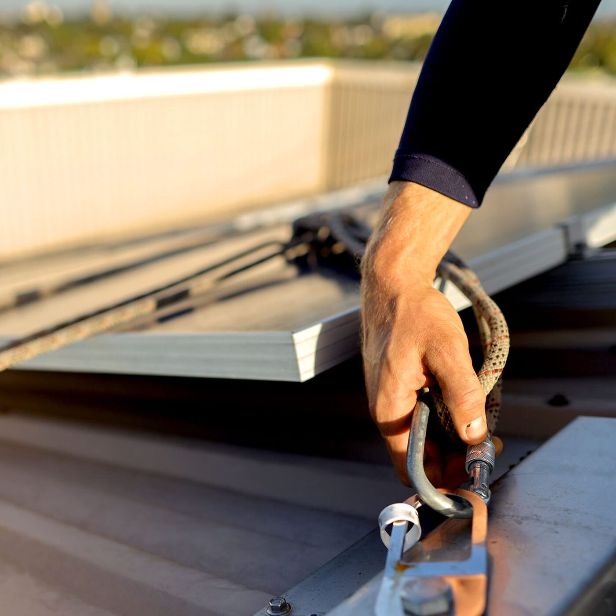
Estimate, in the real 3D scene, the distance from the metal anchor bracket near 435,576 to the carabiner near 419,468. ~9.1 cm
